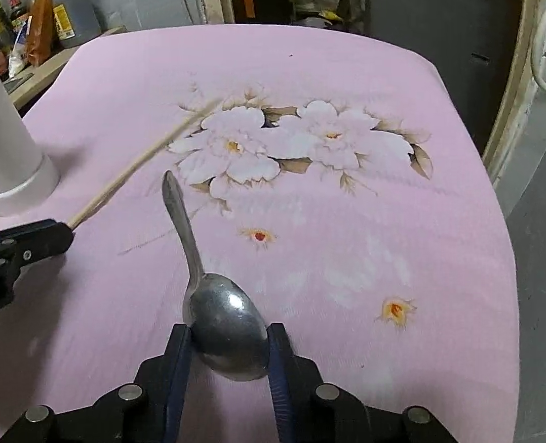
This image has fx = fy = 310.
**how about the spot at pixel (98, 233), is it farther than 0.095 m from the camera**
Yes

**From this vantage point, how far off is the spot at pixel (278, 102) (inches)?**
It's about 9.9 in away.

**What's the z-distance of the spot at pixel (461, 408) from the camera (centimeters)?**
Depth: 9.3 cm.

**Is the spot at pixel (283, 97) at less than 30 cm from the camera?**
Yes

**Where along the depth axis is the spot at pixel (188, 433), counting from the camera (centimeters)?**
Around 9.3 cm.

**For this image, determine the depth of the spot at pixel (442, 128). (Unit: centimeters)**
22.0 cm.

